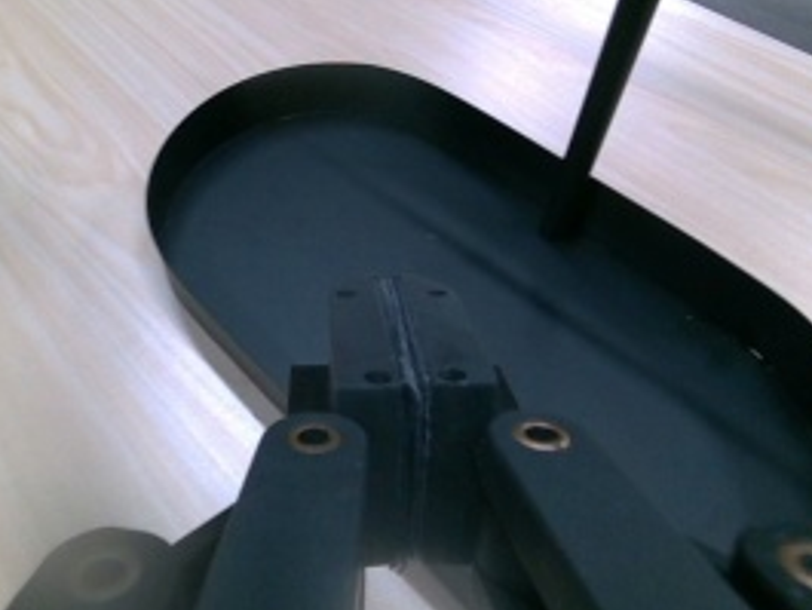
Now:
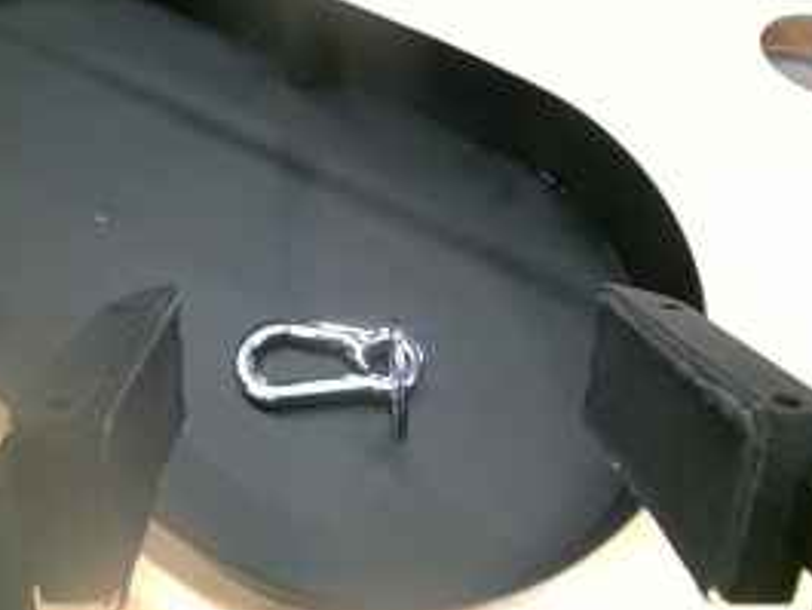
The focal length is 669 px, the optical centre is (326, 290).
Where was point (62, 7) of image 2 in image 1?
[361, 139]
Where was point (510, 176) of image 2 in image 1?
[722, 346]
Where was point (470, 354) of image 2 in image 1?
[678, 489]
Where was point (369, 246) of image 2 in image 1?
[600, 384]
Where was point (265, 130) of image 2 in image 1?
[519, 270]
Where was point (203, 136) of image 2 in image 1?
[471, 267]
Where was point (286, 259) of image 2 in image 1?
[533, 381]
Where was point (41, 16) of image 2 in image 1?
[345, 145]
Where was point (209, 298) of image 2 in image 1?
hidden
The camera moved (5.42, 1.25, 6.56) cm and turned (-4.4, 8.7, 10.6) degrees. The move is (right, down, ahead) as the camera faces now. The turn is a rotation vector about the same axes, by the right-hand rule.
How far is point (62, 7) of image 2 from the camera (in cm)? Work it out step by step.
Same point in image 1: (361, 139)
Lens distortion: small
With the camera's turn undone = (361, 139) rotated by (4.4, -8.7, -10.6) degrees = (225, 88)
Disparity in x = 225 - 62 = 163 px
Pixels from centre = 225 - 326 = -101 px
Depth = (focal length * move right - pixels from centre * move ahead) / disparity = (669 * 5.42 - (-101) * 6.56) / 163 = (3625.98 - (-662.56)) / 163 = 4288.54 / 163 = 26.3 cm
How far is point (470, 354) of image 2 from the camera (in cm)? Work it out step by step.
Same point in image 1: (678, 489)
Lens distortion: small
With the camera's turn undone = (678, 489) rotated by (4.4, -8.7, -10.6) degrees = (576, 370)
Disparity in x = 576 - 470 = 106 px
Pixels from centre = 576 - 326 = 250 px
Depth = (focal length * move right - pixels from centre * move ahead) / disparity = (669 * 5.42 - 250 * 6.56) / 106 = (3625.98 - 1640) / 106 = 1985.98 / 106 = 18.7 cm
